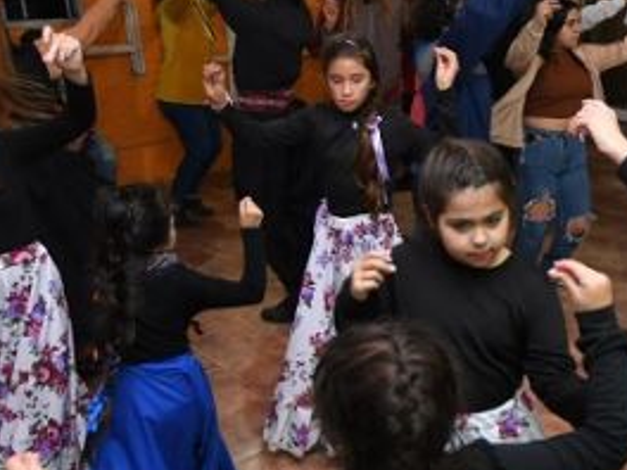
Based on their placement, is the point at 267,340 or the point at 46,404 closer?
the point at 46,404

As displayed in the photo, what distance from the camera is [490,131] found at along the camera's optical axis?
4.15m

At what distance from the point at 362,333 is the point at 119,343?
1.36 metres

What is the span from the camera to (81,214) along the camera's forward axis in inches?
156

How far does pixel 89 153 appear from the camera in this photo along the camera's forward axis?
503 centimetres

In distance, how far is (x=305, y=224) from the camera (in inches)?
157

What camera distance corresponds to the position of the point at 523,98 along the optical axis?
411cm

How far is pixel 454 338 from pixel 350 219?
4.47ft

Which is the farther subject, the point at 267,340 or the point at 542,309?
the point at 267,340

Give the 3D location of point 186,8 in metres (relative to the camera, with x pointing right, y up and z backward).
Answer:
(-0.77, 1.44, -5.74)

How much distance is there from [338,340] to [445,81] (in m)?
1.87

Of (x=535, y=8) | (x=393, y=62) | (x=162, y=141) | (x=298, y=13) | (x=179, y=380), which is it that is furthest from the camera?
(x=162, y=141)

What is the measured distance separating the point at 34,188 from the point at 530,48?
2.24 meters

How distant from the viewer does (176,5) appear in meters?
5.74

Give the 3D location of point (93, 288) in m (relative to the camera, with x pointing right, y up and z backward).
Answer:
(-0.59, -0.15, -2.48)

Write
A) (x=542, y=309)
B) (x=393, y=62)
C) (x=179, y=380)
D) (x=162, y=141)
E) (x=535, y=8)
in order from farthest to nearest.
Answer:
(x=162, y=141)
(x=393, y=62)
(x=535, y=8)
(x=179, y=380)
(x=542, y=309)

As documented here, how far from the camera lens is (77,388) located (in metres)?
3.09

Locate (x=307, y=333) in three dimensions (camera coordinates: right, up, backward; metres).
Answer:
(-0.01, -0.37, -3.22)

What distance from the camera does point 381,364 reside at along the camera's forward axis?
3.79 ft

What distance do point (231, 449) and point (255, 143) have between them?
1.17 m

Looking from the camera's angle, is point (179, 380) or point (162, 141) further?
point (162, 141)

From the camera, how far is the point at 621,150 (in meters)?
1.53

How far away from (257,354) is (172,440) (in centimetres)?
156
